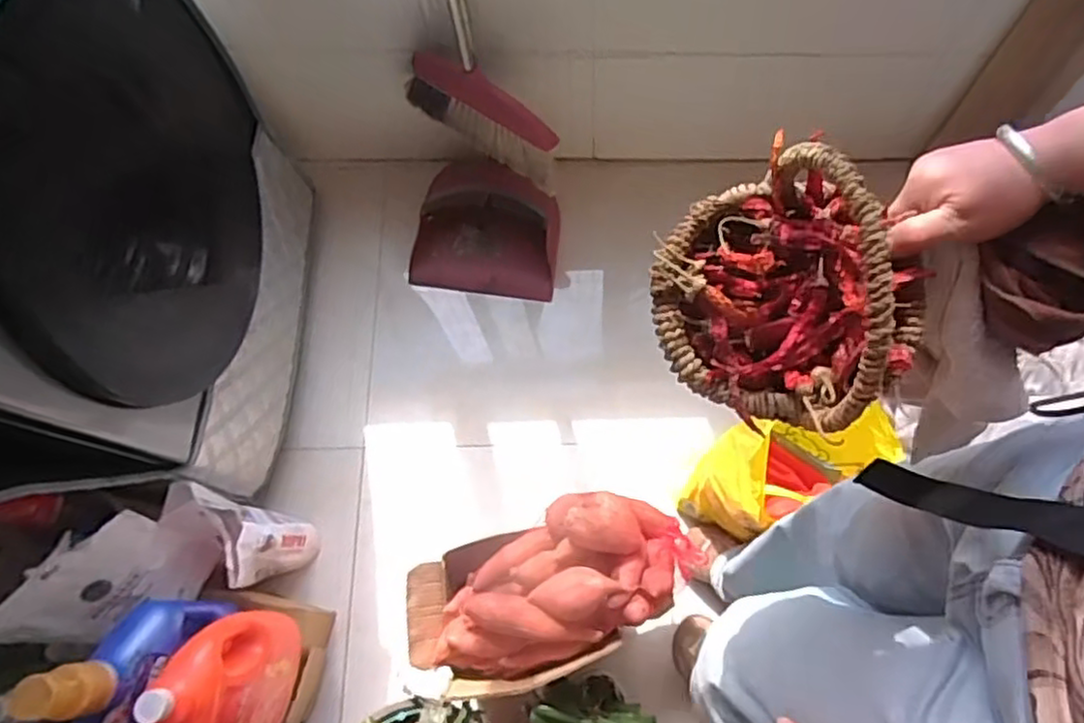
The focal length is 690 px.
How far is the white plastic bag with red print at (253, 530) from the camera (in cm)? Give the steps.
Endpoints: (187, 482), (317, 555)
Real size ≈ 22.3 cm
Size in the image = sqrt((317 - 187)^2 + (555 - 482)^2) = 149 px
Distance from the camera = focal length * real size / size in the image = 690 * 22.3 / 149 = 103.3 cm
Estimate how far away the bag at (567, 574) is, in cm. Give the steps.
Endpoints: (468, 674), (662, 511)
Real size ≈ 33.9 cm
Size in the image = sqrt((662 - 468)^2 + (674 - 511)^2) = 253 px
Distance from the camera = focal length * real size / size in the image = 690 * 33.9 / 253 = 92.5 cm
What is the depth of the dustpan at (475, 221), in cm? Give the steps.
Endpoints: (417, 230), (560, 230)
Real size ≈ 26.1 cm
Size in the image = 560 - 417 = 143 px
Distance from the camera = focal length * real size / size in the image = 690 * 26.1 / 143 = 125.9 cm
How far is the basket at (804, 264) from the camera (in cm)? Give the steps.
Endpoints: (676, 378), (880, 201)
Real size ≈ 15.2 cm
Size in the image = sqrt((880 - 676)^2 + (378 - 201)^2) = 270 px
Distance from the camera = focal length * real size / size in the image = 690 * 15.2 / 270 = 38.8 cm
